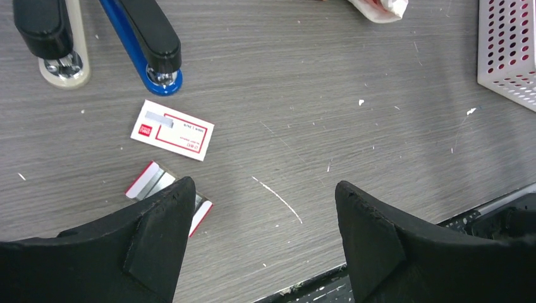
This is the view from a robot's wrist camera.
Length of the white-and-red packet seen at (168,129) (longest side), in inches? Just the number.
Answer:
2.6
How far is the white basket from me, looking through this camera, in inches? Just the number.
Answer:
17.0
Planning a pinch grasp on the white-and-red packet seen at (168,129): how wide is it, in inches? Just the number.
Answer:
1.4
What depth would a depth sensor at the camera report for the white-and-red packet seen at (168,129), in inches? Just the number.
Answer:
10.1
